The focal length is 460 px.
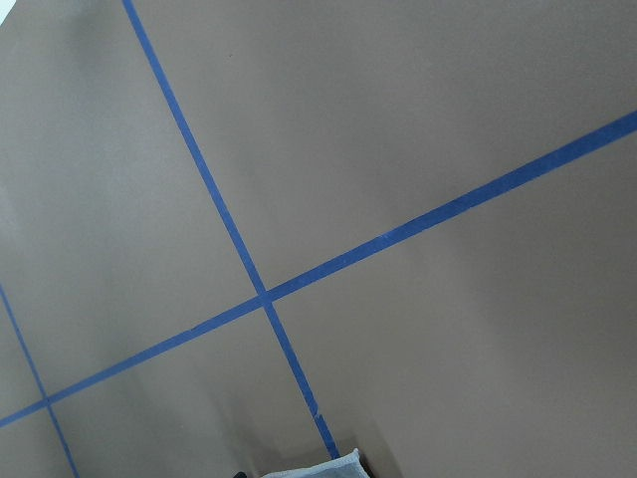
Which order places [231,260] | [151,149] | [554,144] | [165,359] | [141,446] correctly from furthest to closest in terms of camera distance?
[141,446] → [165,359] → [151,149] → [231,260] → [554,144]

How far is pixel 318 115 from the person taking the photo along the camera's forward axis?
339 mm

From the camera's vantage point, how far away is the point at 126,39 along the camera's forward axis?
0.42 meters

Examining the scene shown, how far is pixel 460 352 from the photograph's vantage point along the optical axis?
1.036 ft

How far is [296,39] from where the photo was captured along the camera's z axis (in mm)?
339

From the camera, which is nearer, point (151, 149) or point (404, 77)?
point (404, 77)

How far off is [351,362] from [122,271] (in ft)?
0.86

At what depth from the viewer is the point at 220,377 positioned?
42.9cm

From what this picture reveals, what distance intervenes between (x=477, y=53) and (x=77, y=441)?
608mm

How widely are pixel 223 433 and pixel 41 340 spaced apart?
0.29 meters

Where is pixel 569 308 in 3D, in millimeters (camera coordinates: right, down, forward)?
(153, 43, 279)

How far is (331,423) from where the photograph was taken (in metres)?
0.38

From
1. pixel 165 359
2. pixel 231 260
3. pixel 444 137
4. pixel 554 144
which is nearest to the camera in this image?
pixel 554 144

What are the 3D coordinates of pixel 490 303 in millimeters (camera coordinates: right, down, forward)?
(112, 43, 301)

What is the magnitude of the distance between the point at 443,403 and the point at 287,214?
0.598 feet

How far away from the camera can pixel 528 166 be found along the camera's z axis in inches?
10.95

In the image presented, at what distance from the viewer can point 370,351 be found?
1.142 feet

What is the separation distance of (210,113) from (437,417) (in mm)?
299

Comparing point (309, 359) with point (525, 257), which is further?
point (309, 359)

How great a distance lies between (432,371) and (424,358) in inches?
0.44

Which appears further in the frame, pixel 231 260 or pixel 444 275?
pixel 231 260

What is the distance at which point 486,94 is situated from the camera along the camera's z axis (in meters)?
0.28

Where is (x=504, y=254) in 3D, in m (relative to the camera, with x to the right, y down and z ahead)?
(0.118, 0.011, 0.293)
